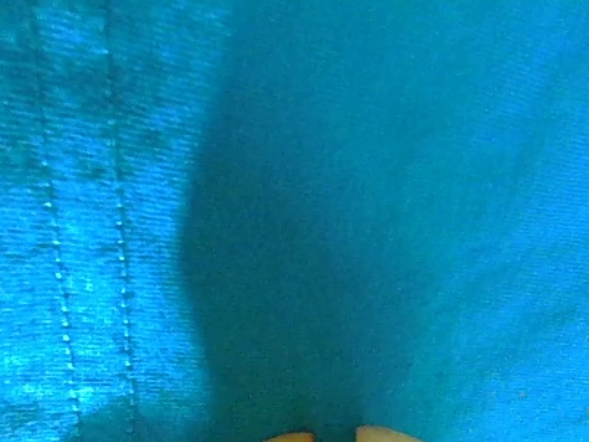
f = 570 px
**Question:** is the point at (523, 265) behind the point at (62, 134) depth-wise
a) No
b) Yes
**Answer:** b

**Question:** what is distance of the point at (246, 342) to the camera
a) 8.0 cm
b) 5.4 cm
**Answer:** a

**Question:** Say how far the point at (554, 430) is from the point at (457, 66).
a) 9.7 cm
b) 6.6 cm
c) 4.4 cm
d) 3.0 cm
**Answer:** b

